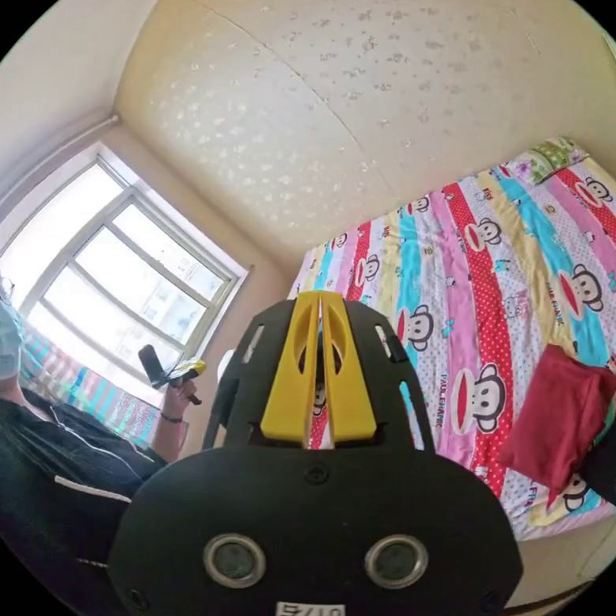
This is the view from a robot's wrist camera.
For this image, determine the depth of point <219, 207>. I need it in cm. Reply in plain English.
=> It's roughly 172.1 centimetres from the lens.
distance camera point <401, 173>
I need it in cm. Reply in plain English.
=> I'd say 107.4 centimetres.
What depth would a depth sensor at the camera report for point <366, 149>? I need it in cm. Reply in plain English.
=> 103.1 centimetres, roughly.
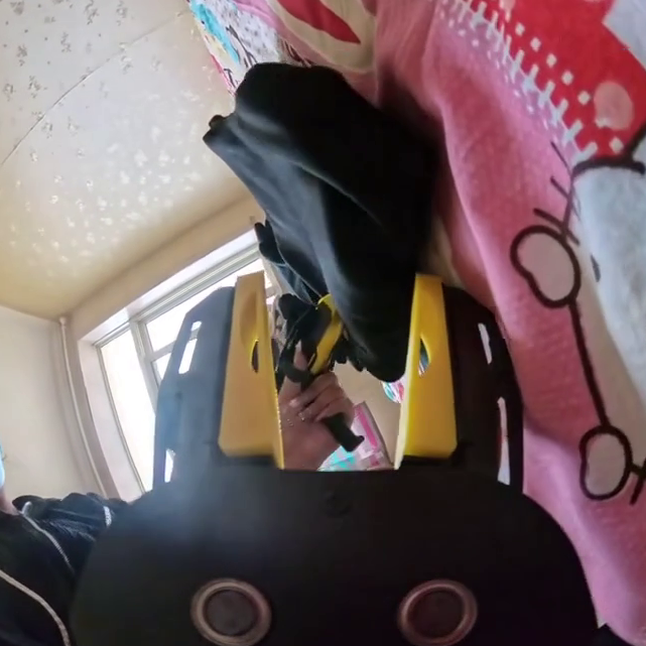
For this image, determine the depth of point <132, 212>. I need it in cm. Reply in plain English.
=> It's roughly 144.3 centimetres from the lens.
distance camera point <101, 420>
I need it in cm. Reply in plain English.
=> I'd say 185.7 centimetres.
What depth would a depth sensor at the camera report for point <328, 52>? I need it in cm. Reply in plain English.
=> 11.9 centimetres, roughly.
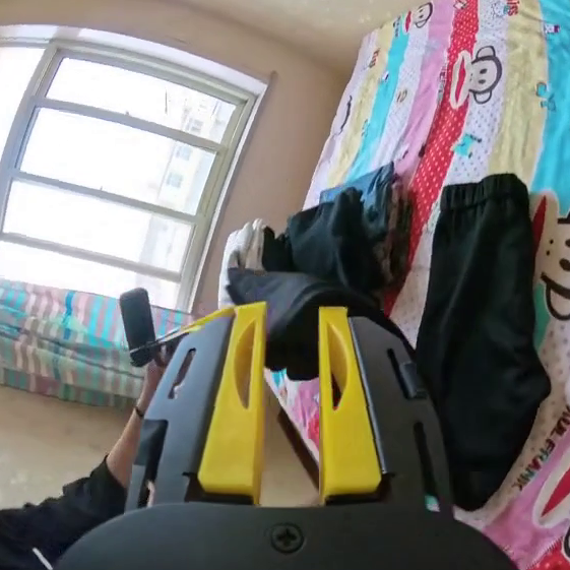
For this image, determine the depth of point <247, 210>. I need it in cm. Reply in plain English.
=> It's roughly 142.0 centimetres from the lens.
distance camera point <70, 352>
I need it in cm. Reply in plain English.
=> I'd say 114.2 centimetres.
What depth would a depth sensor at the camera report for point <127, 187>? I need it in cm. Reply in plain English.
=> 139.6 centimetres, roughly.
